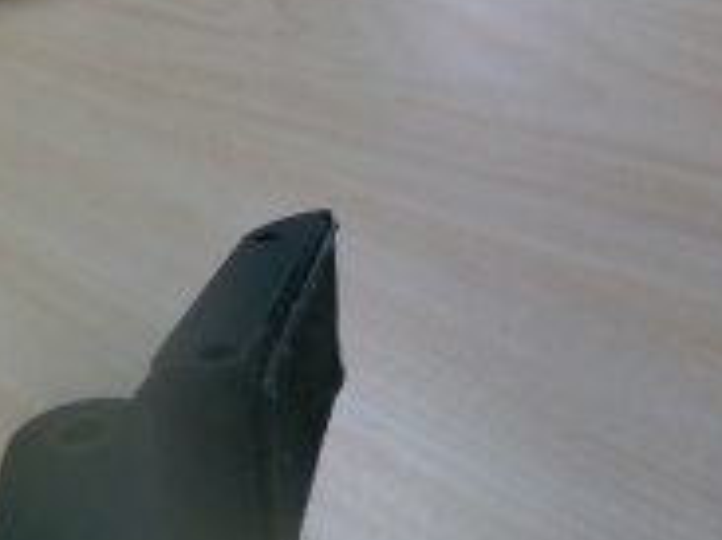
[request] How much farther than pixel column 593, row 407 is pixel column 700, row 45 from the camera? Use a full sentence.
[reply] The distance from the camera to pixel column 700, row 45 exceeds that to pixel column 593, row 407 by 5.1 cm.
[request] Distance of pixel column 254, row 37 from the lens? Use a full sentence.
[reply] In camera coordinates, pixel column 254, row 37 has a depth of 26.7 cm.
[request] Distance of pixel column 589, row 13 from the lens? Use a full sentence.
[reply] Relative to the camera, pixel column 589, row 13 sits at a depth of 23.3 cm.
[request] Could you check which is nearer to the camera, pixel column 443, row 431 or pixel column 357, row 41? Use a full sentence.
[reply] Looking at pixel column 443, row 431 and pixel column 357, row 41, the camera sits closer to pixel column 443, row 431.
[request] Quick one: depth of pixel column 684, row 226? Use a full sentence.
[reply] The range from the camera to pixel column 684, row 226 is 18.2 cm.
